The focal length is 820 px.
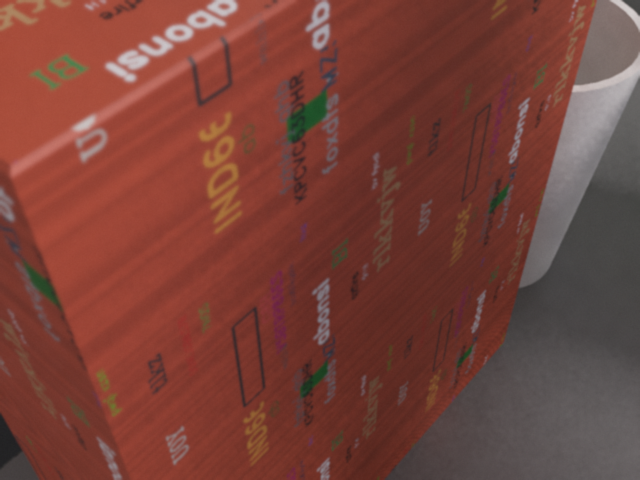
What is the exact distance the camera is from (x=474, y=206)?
0.703ft

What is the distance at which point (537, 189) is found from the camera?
0.252 meters

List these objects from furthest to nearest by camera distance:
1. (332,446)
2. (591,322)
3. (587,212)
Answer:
(587,212)
(591,322)
(332,446)

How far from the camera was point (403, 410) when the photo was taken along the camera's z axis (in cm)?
25.8

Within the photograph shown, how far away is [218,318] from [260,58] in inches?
1.88

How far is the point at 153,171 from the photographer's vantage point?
10.8 cm

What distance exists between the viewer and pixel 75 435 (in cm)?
15.7

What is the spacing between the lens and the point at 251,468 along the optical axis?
18.5cm

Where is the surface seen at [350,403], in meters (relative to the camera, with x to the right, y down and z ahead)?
(0.008, 0.043, 0.216)

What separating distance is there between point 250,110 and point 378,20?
30mm

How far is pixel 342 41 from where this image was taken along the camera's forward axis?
0.128 meters

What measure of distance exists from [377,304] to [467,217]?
38 millimetres

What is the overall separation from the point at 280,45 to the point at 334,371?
0.099m

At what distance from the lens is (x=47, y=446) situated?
0.625ft

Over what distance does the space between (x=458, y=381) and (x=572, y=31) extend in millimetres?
137

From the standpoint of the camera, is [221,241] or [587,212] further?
[587,212]

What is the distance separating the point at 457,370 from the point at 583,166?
0.083 meters

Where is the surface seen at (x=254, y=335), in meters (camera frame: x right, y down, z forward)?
(-0.012, 0.018, 0.154)

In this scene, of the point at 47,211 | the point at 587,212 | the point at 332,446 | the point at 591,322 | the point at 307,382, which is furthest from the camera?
the point at 587,212

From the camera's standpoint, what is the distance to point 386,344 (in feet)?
0.704

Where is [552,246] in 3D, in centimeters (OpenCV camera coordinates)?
(9.2, 0.3, 32.4)

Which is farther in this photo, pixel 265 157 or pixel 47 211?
pixel 265 157
